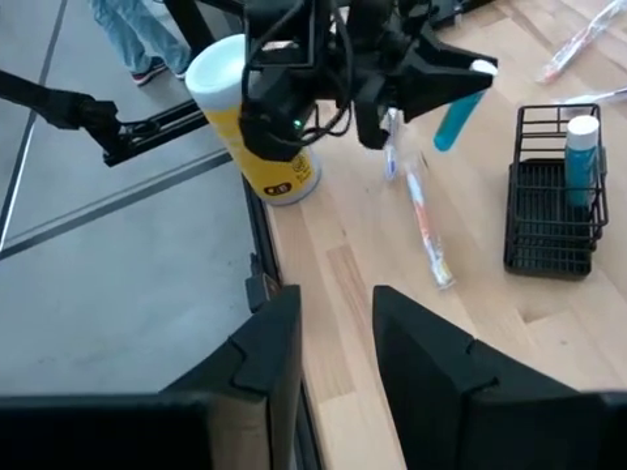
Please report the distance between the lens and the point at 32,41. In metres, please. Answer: I'd estimate 3.708 metres.
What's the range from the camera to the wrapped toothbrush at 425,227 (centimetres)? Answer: 52.8 centimetres.
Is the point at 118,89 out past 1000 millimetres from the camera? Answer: Yes.
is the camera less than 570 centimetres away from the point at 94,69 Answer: Yes.
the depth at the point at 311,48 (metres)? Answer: 0.376 metres from the camera.
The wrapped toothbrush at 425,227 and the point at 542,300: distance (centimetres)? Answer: My estimate is 15.2 centimetres.
